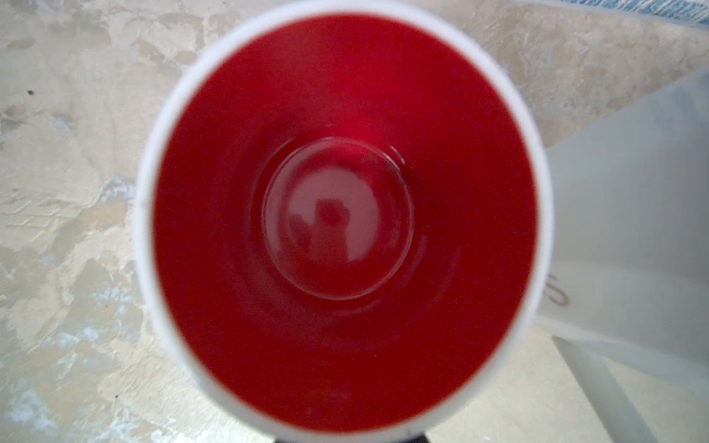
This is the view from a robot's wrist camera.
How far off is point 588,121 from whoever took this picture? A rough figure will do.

Somewhere near 16 cm.

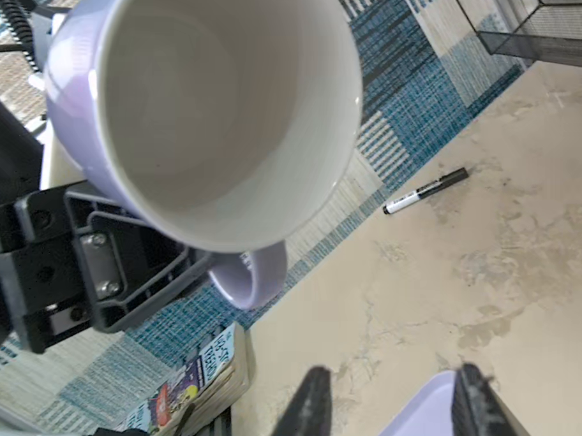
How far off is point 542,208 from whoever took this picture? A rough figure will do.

Somewhere near 45 cm.

